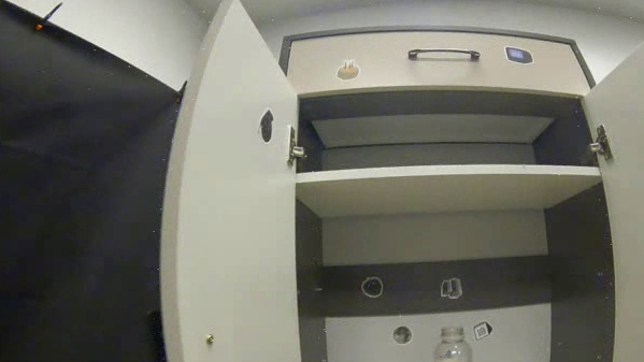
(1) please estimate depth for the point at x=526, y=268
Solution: Roughly 587 millimeters.
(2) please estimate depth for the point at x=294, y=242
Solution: Roughly 425 millimeters.
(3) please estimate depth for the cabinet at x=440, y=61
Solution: Roughly 465 millimeters.
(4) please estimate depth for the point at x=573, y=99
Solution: Roughly 415 millimeters.
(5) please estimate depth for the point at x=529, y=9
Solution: Roughly 1680 millimeters.
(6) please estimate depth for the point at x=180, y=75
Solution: Roughly 1599 millimeters.
